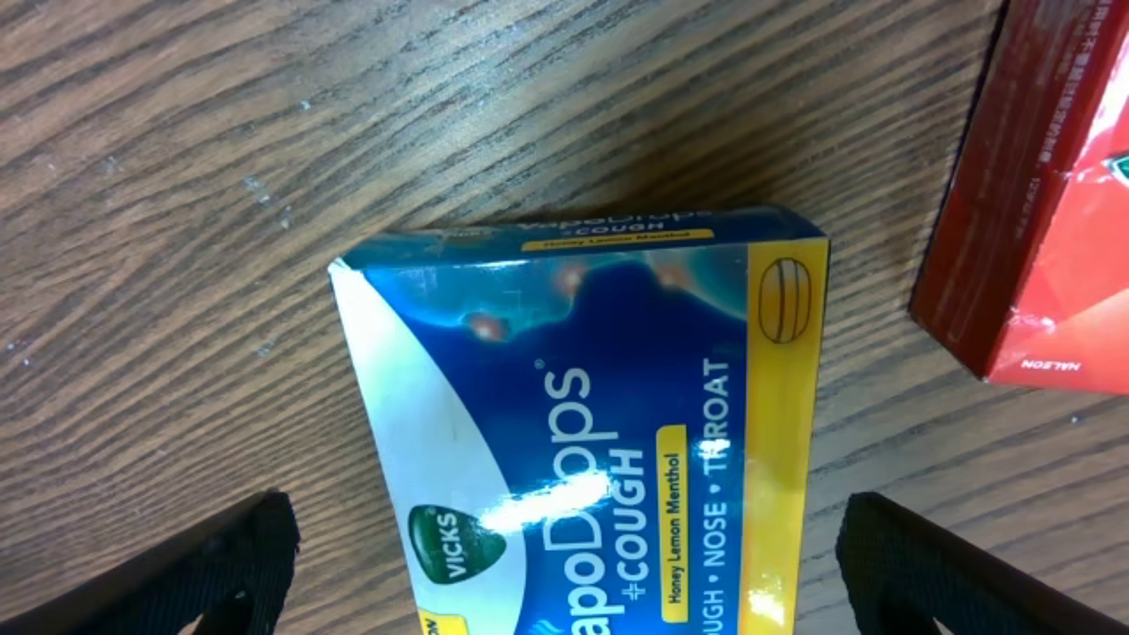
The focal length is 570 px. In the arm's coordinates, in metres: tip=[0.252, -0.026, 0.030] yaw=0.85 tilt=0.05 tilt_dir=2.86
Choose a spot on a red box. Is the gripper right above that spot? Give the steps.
Red box: at (1020, 297)
Where the gripper would land: (559, 486)
Error right in the image ≈ 0.073 m
Error up in the image ≈ 0.037 m
Image right, in the arm's axes = (cos(yaw), sin(yaw)) = (cos(0.85), sin(0.85)) = (0.660, 0.751)
Image up, in the arm's axes = (-sin(yaw), cos(yaw)) = (-0.751, 0.660)
Move = error right × image right + error up × image up = 0.073 × (0.660, 0.751) + 0.037 × (-0.751, 0.660) = (0.020, 0.079) m
Goal = tip + move = (0.252, -0.026) + (0.020, 0.079) = (0.272, 0.053) m
Length of the move = √(0.020² + 0.079²) = 0.081 m
Lined up (within 0.02 m)? 0.081 ≥ 0.02, so no
